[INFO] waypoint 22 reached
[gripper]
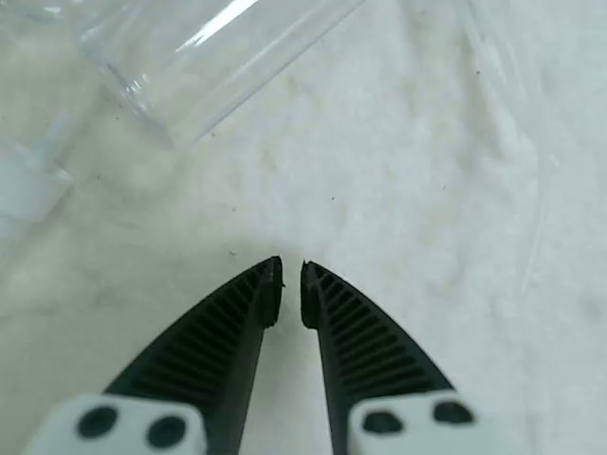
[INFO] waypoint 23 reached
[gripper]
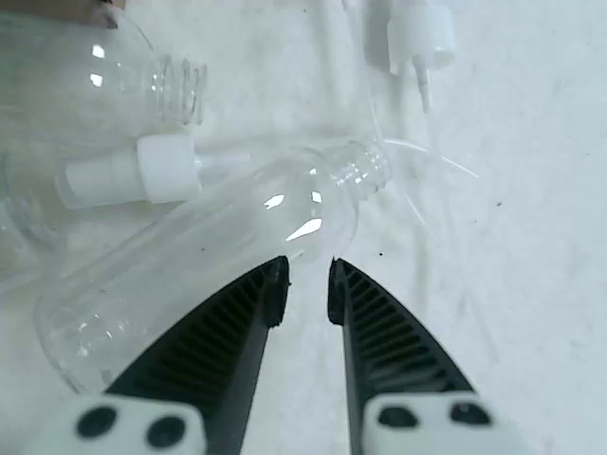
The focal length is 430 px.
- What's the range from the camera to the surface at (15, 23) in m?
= 0.150
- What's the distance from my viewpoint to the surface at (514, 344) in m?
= 0.190
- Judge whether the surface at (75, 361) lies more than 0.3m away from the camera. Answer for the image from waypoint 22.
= No.
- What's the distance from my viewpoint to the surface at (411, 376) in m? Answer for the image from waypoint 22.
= 0.086
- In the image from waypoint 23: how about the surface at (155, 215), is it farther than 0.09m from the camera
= Yes.
